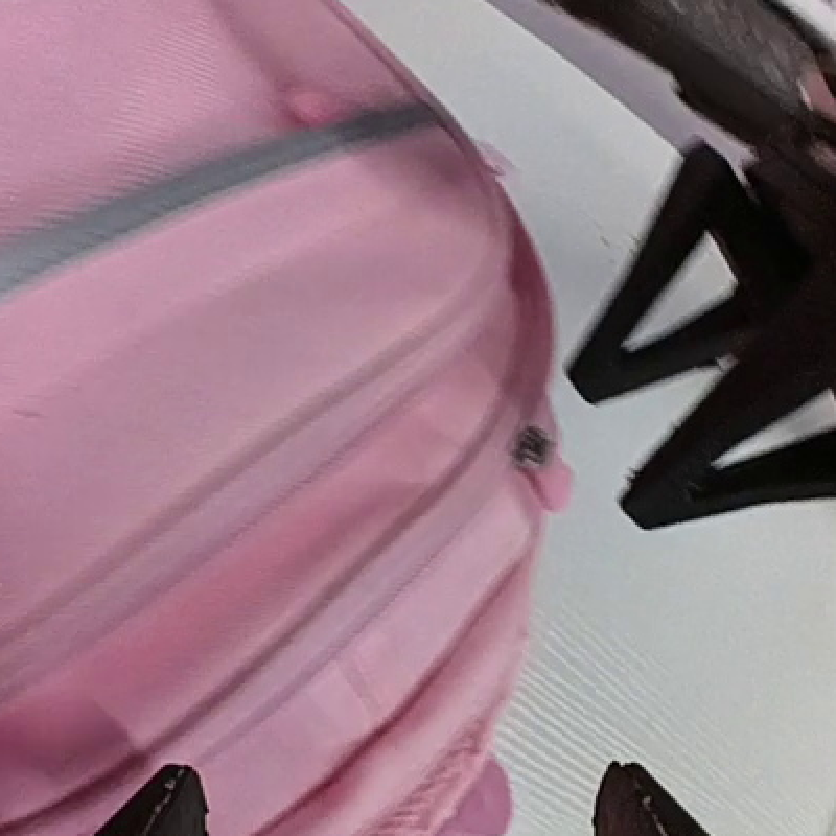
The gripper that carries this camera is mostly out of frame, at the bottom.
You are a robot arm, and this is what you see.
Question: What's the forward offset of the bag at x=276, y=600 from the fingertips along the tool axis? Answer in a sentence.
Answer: Projected onto the approach axis, the distance from the fingertips to the bag at x=276, y=600 comes to 5.4 cm.

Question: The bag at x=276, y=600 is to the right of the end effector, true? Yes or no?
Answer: No.

